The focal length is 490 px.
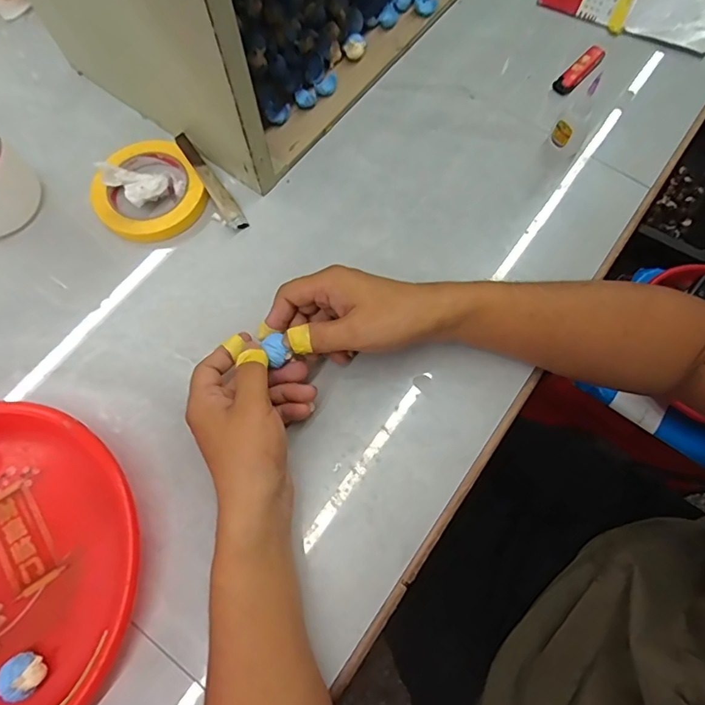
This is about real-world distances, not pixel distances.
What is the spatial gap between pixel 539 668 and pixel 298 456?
0.829ft

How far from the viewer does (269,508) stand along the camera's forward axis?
341 millimetres

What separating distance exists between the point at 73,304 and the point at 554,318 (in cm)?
42.9

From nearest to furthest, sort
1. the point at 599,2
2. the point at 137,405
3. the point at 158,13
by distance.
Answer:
the point at 158,13 → the point at 137,405 → the point at 599,2

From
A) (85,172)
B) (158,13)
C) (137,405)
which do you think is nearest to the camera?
(158,13)

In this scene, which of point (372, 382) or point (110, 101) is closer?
point (372, 382)

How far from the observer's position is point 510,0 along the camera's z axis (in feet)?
1.89

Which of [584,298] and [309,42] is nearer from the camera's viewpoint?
[584,298]

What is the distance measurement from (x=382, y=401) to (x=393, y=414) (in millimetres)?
15

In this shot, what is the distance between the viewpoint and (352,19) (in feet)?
1.76

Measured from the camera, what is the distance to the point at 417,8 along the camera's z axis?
21.53 inches

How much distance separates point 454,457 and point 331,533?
0.12 m

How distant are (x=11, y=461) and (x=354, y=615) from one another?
0.31 metres

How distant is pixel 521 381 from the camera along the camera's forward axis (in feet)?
1.44

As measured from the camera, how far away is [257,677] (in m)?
0.30

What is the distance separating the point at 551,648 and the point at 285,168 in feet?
1.61

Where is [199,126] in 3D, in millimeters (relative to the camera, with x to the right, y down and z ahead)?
(-146, -217, 472)

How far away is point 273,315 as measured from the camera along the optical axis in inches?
15.69

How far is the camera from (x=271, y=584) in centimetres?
33.1

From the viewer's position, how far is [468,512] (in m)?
0.53

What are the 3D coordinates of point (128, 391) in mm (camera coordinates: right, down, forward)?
(-197, 34, 440)

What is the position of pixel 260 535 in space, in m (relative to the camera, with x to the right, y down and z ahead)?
(-0.061, 0.123, 0.335)
